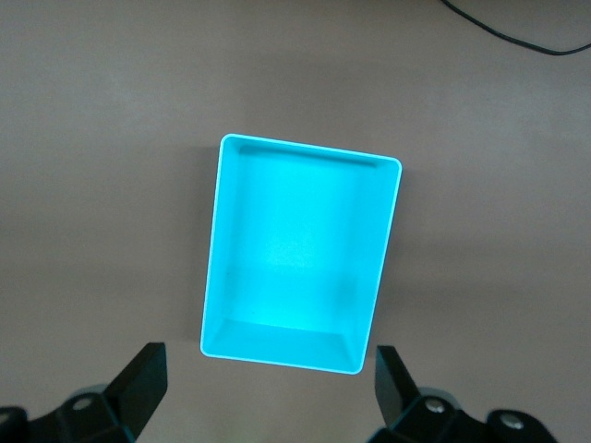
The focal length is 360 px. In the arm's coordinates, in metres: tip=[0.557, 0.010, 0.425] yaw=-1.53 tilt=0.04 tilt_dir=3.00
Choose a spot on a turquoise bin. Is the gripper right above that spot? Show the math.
Turquoise bin: at (305, 211)
Going straight down, the gripper lands at: (290, 219)
Offset right in the picture ~ 0.023 m
Offset up in the picture ~ 0.011 m
Picture right, in the arm's axes = (cos(yaw), sin(yaw)) = (cos(-1.53), sin(-1.53)) = (0.041, -0.999)
Picture up, in the arm's axes = (-sin(yaw), cos(yaw)) = (0.999, 0.041)
Move = offset right * picture right + offset up * picture up = 0.023 * (0.041, -0.999) + 0.011 * (0.999, 0.041) = (0.012, -0.023) m
Target = tip + move = (0.557, 0.010) + (0.012, -0.023) = (0.569, -0.013) m
Distance to move = sqrt(0.012**2 + (-0.023)**2) = 0.026 m
Lined up (within 0.02 m)? 0.026 >= 0.02, so no
